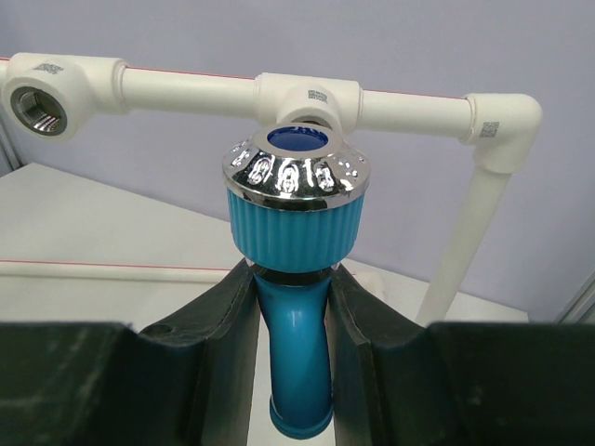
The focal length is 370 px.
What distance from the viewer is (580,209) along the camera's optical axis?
0.49m

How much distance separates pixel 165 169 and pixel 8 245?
0.30 m

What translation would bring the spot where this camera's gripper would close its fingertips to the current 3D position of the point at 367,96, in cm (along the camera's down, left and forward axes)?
(-9.5, -4.5, 7.3)

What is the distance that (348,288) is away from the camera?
107mm

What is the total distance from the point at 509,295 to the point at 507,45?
39.5 cm

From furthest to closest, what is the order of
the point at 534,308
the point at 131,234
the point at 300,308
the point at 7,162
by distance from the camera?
the point at 7,162, the point at 131,234, the point at 534,308, the point at 300,308

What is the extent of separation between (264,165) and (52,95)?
0.18 m

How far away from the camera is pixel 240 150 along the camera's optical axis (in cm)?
9.3

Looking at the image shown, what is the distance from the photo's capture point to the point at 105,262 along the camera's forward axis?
2.052ft

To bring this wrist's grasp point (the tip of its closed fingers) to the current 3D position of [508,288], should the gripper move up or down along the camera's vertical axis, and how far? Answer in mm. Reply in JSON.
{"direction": "down", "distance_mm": 92}

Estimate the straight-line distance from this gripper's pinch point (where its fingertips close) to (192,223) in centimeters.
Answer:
61.7

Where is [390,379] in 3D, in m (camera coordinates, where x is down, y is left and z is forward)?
(0.020, -0.012, 0.047)

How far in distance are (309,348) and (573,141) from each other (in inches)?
19.67

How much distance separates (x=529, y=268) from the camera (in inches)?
22.27

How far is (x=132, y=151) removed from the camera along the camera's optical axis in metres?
0.73

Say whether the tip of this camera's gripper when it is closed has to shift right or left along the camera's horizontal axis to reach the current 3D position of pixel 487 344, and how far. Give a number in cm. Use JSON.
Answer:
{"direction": "right", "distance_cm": 2.0}

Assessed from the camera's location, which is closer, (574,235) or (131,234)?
(574,235)

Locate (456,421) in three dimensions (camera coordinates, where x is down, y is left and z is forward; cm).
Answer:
(1.6, -1.3, 2.9)

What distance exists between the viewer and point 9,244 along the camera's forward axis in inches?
25.23

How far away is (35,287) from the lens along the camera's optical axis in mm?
569

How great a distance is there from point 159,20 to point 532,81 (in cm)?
52.5

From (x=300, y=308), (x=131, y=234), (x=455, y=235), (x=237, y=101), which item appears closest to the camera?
(x=300, y=308)

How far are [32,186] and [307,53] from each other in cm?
67.6

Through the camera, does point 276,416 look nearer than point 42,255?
Yes

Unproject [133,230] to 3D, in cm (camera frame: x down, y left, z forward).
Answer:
(1.6, 31.8, 69.7)

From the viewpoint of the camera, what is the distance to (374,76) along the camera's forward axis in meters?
0.49

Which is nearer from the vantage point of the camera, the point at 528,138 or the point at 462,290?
the point at 528,138
